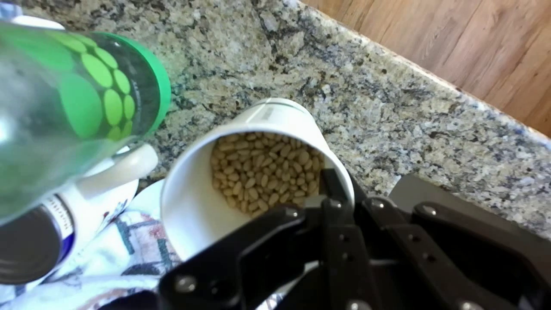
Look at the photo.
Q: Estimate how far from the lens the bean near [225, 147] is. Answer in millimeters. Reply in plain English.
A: The camera sees the bean near [225, 147] at a depth of 196 millimeters.
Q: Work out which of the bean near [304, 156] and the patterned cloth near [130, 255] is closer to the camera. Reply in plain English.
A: In the comparison between the bean near [304, 156] and the patterned cloth near [130, 255], the closer to the camera is the bean.
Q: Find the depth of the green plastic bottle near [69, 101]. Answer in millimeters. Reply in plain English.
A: The distance from the camera to the green plastic bottle near [69, 101] comes out to 142 millimeters.
